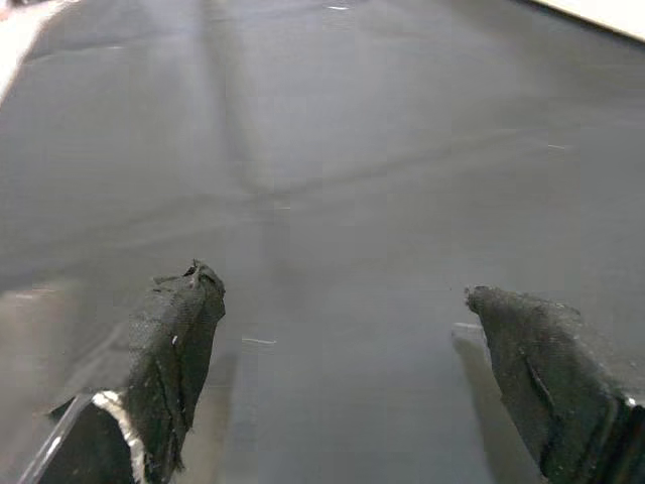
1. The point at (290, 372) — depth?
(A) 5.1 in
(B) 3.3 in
A
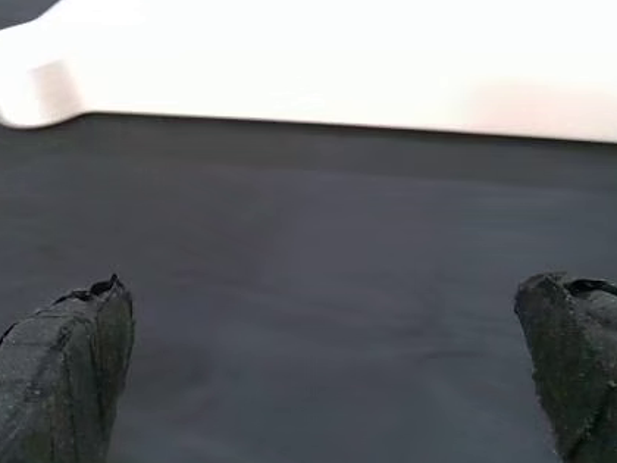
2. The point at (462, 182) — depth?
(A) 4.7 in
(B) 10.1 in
B
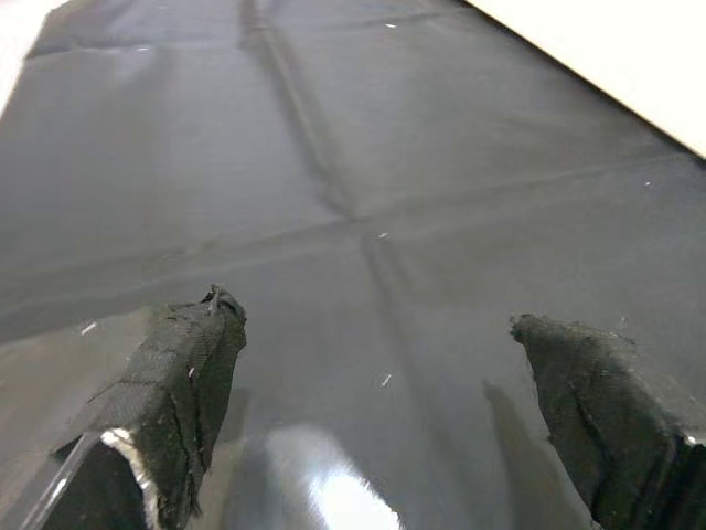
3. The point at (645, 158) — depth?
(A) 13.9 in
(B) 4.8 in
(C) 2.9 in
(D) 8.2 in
D
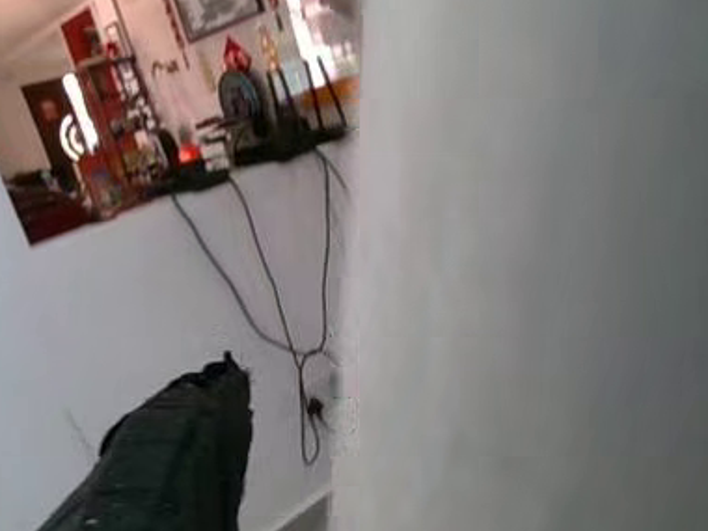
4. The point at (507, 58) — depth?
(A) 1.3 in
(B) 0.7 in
A
